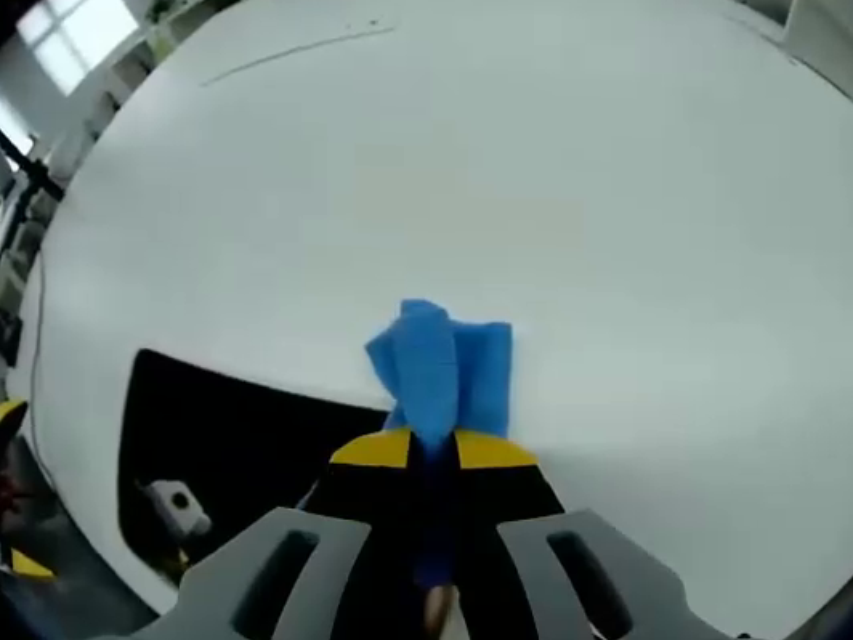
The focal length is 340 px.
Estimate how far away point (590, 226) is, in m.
0.159
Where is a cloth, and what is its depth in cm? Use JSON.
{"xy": [446, 368], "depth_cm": 11.0}
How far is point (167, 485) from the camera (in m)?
0.134
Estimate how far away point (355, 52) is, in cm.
28.7
